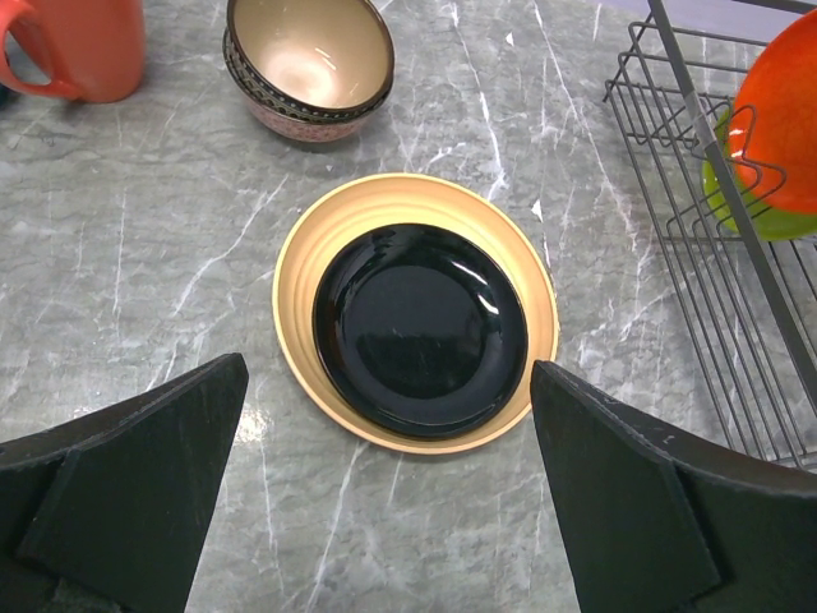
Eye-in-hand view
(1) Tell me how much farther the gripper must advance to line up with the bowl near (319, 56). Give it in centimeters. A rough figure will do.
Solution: About 30 cm
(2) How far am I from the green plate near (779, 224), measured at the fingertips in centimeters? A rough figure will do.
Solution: About 42 cm
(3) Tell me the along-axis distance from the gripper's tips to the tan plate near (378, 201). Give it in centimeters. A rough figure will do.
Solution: About 21 cm
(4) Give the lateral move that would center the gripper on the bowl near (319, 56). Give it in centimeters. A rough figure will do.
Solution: Left by 6 cm
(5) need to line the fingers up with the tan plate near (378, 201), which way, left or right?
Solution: Left
